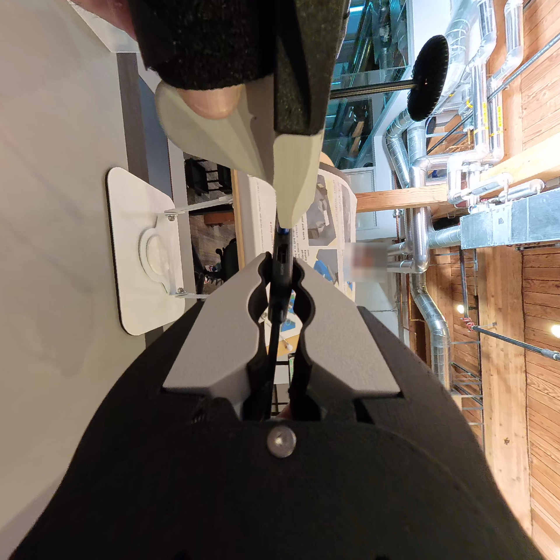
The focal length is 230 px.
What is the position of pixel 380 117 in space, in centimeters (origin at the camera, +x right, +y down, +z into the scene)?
(147.4, -238.4, 345.7)

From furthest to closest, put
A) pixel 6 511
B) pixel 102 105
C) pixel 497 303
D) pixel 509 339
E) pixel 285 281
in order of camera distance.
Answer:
pixel 497 303
pixel 509 339
pixel 102 105
pixel 6 511
pixel 285 281

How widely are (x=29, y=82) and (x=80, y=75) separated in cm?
7.7

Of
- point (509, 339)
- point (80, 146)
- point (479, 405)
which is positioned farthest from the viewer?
point (479, 405)

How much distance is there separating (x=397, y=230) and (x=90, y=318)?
167.05 inches

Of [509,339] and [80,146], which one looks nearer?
[80,146]

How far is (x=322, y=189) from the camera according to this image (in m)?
0.426

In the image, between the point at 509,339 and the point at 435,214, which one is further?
the point at 435,214

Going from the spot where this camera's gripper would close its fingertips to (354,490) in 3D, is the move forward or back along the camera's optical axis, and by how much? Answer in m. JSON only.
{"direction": "back", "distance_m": 0.109}

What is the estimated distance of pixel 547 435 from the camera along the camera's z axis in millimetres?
2412

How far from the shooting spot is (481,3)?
209.1cm

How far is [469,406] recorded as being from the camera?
3115 millimetres

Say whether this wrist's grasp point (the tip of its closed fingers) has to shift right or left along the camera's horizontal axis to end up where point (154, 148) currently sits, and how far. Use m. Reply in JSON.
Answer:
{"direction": "left", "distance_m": 0.217}

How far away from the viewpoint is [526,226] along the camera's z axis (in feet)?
5.267

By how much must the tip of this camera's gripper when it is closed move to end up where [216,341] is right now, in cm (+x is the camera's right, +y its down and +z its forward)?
(-2.1, 3.5, -7.5)

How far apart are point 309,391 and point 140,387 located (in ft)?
0.159

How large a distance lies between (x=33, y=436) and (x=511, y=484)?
170.80 inches

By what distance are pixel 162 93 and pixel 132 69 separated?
432 mm

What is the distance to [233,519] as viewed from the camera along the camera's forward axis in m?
0.040

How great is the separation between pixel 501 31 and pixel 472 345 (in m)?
3.625

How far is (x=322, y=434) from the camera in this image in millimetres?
51

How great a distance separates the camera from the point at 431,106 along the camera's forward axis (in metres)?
1.414

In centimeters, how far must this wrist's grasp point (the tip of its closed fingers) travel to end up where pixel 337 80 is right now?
552.1

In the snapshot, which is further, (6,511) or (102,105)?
(102,105)

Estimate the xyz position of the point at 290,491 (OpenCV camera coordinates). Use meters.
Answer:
(0.002, 0.038, 0.043)

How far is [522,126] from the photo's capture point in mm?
2450

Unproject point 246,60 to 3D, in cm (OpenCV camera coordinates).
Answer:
(-0.9, -5.8, 6.2)
